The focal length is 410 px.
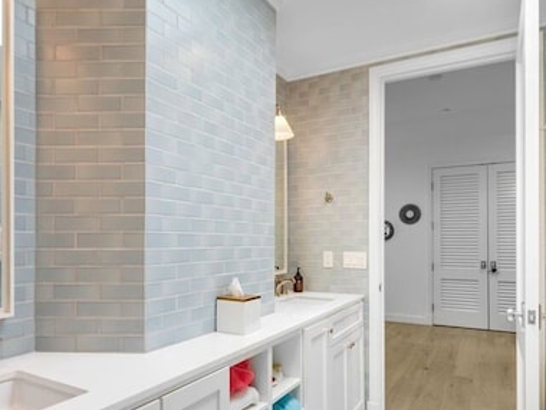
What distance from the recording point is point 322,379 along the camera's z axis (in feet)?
6.76

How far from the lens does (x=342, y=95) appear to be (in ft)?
10.1

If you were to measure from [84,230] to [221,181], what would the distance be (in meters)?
0.65

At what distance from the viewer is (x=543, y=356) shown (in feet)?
8.19

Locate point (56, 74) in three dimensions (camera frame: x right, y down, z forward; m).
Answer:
(-0.76, -0.46, 1.42)

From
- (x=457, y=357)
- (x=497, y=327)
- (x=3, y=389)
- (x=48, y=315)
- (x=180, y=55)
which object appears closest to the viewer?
(x=3, y=389)

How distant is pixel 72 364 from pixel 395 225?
552 cm

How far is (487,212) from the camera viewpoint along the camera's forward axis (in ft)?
18.6

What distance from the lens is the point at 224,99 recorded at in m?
1.89

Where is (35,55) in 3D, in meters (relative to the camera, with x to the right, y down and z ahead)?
(-0.84, -0.52, 1.42)

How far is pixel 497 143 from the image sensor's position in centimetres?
566

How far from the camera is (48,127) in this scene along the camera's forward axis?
55.2 inches

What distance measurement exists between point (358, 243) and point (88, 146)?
1.99 m

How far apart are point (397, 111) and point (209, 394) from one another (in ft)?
16.1

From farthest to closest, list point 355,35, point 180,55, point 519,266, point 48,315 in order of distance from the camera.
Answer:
point 355,35 → point 519,266 → point 180,55 → point 48,315

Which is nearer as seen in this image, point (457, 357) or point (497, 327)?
point (457, 357)

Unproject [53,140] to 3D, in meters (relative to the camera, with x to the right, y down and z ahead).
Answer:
(-0.77, -0.23, 1.40)

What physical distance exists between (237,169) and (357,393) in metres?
1.69

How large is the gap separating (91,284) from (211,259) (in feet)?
1.72

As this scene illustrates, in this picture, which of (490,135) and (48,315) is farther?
(490,135)

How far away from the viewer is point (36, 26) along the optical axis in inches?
56.3

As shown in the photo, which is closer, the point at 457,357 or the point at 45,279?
the point at 45,279

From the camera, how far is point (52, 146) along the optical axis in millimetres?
1397
